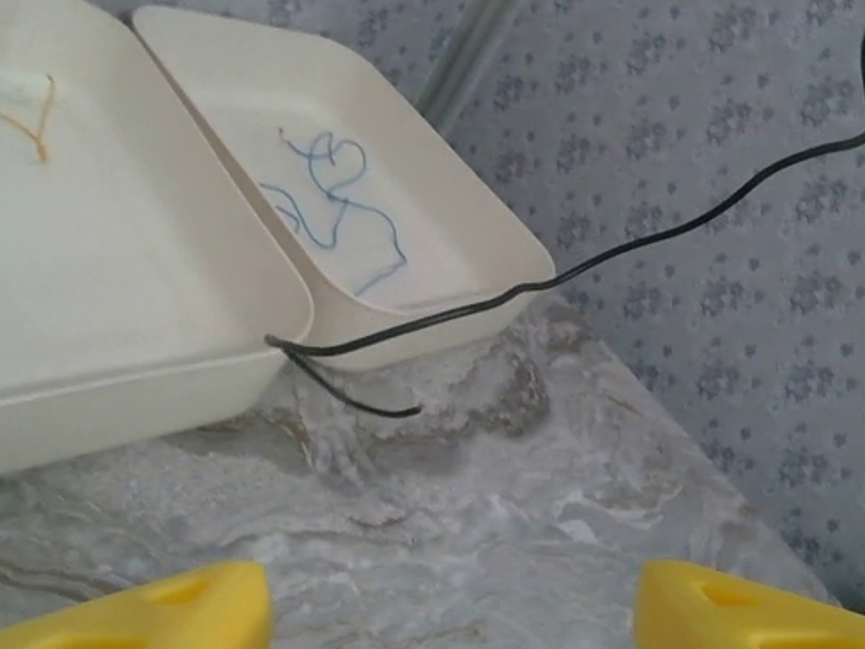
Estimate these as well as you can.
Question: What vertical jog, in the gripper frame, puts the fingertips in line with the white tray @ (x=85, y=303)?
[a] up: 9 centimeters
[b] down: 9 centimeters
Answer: [b] down: 9 centimeters

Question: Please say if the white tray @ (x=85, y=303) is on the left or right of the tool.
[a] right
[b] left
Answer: [b] left

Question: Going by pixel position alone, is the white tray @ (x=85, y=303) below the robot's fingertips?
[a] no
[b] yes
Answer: [a] no

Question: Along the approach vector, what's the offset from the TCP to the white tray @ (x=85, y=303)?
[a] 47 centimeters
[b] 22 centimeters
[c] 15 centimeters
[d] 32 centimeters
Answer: [d] 32 centimeters

